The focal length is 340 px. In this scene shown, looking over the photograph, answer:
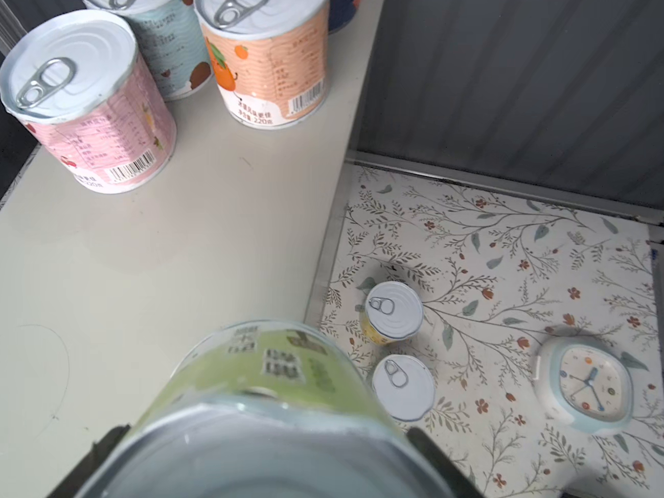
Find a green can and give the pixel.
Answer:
(256, 378)

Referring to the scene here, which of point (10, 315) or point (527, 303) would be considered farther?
point (527, 303)

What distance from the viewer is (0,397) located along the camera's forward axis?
149mm

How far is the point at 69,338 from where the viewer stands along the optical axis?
0.16 meters

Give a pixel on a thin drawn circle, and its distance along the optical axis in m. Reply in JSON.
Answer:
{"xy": [14, 388], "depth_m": 0.151}

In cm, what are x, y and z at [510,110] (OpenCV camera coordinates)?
(24.7, -18.5, 55.1)

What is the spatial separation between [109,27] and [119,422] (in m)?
0.20

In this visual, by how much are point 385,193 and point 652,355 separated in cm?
40.8

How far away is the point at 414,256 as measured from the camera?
0.58 m

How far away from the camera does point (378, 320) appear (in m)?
0.48

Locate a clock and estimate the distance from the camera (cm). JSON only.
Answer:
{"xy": [586, 380], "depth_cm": 49.5}

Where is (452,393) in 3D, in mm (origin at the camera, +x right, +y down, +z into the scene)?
(158, 185, 506)

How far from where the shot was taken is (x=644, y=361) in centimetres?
54.2

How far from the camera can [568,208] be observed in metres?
0.63

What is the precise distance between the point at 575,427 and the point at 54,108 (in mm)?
604

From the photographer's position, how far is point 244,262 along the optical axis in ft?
0.61

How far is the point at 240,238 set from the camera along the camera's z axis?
19.1 cm

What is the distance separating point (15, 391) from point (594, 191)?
2.586 feet

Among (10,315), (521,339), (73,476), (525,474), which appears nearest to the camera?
(73,476)

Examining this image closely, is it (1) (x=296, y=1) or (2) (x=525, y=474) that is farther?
(2) (x=525, y=474)
